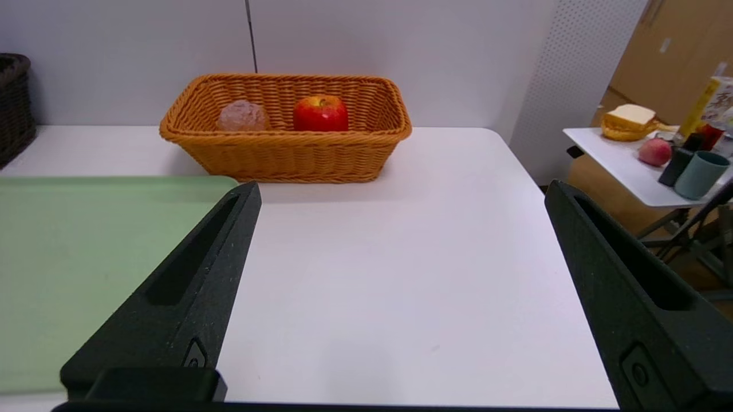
[request] Can u tell how long the basket at (278, 155) is
[reply] 0.28 meters.
